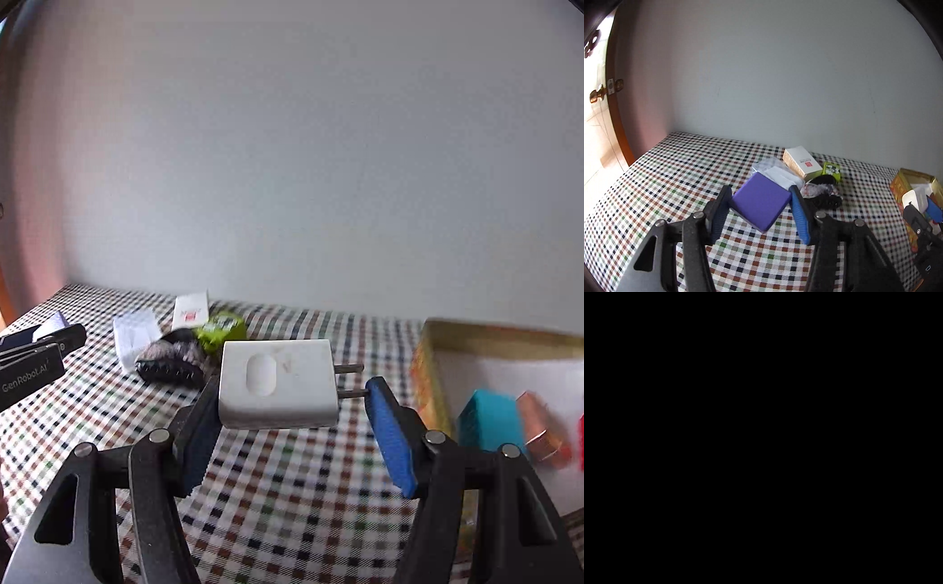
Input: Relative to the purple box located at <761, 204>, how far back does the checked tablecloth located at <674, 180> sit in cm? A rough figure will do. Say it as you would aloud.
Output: Eleven centimetres.
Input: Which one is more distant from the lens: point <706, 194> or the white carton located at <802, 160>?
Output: The white carton located at <802, 160>.
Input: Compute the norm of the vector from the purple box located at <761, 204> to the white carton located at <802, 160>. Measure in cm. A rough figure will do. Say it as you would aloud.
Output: Sixteen centimetres.
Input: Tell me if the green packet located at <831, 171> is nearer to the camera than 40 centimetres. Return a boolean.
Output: True
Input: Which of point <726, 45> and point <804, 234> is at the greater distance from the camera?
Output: Point <726, 45>.
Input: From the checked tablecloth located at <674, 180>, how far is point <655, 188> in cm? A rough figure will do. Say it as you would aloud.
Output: Four centimetres.
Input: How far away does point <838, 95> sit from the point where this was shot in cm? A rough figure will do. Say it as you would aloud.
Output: Twenty-three centimetres.
